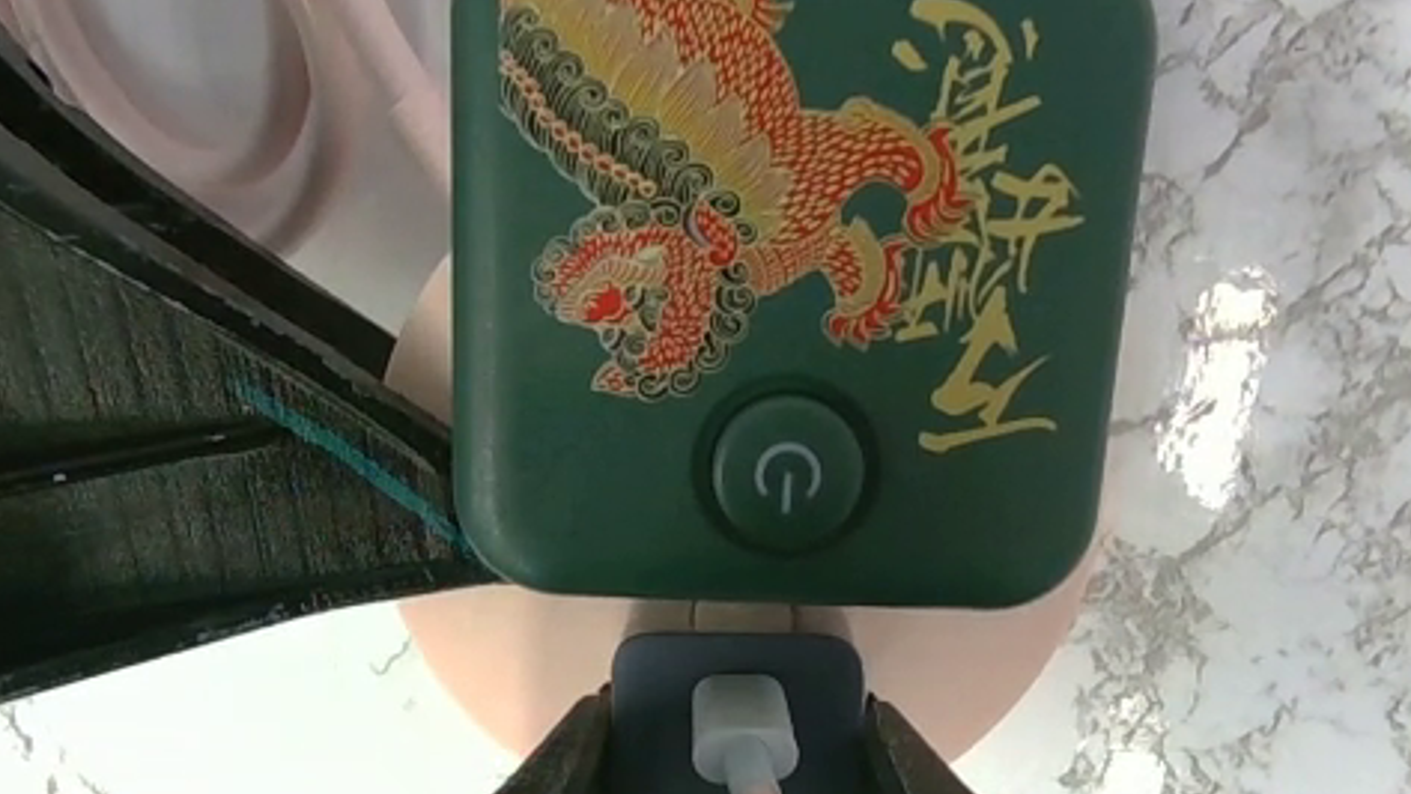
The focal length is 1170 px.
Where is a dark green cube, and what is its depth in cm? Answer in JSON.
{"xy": [803, 231], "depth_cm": 10.4}
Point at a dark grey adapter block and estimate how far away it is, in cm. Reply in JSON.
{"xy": [651, 780], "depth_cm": 13.0}
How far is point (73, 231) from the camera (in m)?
0.120
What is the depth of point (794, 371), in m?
0.108
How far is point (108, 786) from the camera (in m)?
0.267
